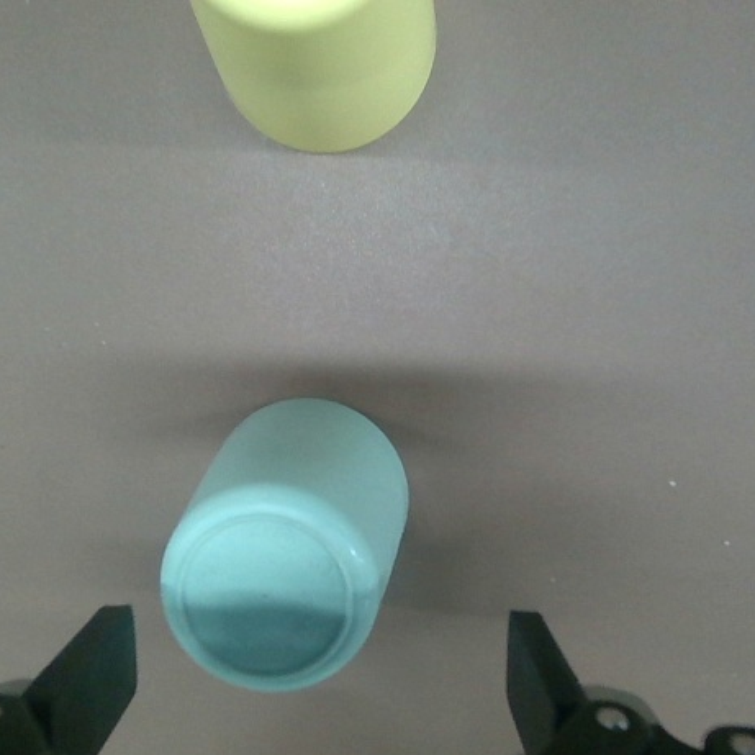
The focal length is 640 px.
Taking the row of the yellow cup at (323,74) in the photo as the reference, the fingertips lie below it.
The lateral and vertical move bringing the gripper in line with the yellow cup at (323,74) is 0.0 in left and 5.6 in up.
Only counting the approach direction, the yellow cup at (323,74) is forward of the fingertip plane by 0.7 in.
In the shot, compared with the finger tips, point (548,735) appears lower.
